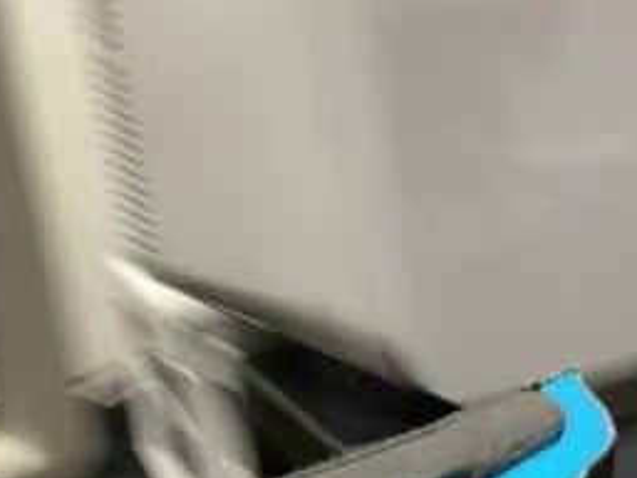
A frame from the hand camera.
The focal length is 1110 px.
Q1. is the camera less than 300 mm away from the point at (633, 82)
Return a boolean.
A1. False

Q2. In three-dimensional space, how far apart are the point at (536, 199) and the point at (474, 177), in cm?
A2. 2.5 cm

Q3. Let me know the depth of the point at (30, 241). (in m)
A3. 0.394 m

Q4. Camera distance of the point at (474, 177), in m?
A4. 0.350 m

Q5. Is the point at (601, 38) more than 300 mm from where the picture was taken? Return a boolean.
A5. True

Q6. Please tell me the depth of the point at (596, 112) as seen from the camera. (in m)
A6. 0.371 m

